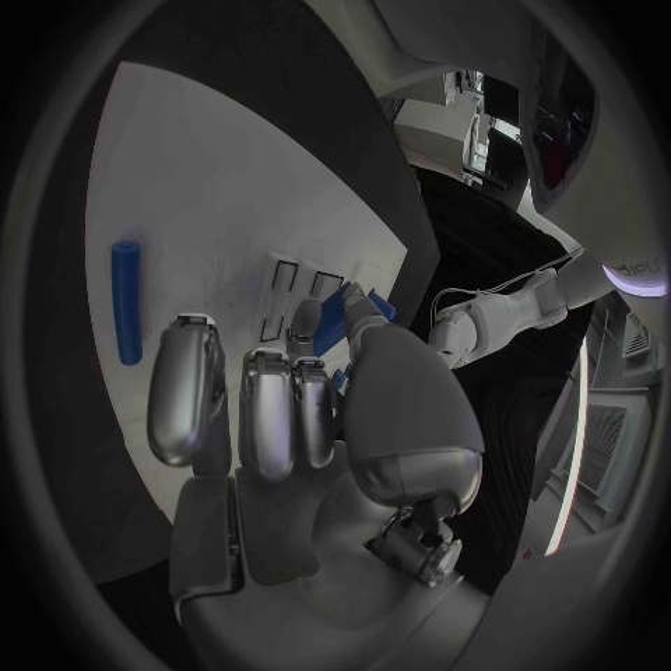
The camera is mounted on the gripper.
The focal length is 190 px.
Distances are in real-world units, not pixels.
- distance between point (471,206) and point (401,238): 1327 mm
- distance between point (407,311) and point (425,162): 1263 mm
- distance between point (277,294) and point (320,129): 106 mm
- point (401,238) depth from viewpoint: 284 mm
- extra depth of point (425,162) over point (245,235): 995 mm
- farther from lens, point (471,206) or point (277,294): Point (471,206)
